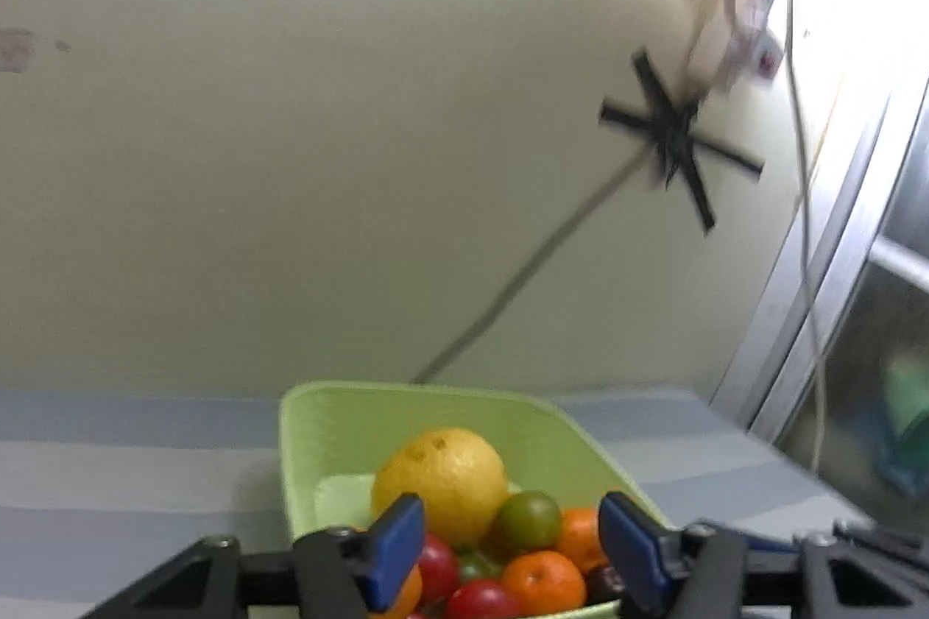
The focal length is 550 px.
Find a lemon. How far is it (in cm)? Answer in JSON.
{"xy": [452, 468], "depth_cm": 23.5}
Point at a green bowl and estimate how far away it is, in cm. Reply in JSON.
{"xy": [341, 431], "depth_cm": 29.3}
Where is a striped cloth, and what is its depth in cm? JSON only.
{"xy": [84, 488], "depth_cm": 21.3}
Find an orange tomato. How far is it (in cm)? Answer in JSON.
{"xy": [545, 581], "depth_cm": 21.8}
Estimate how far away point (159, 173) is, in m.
0.253
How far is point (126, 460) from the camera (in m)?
0.246
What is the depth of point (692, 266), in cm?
53.2
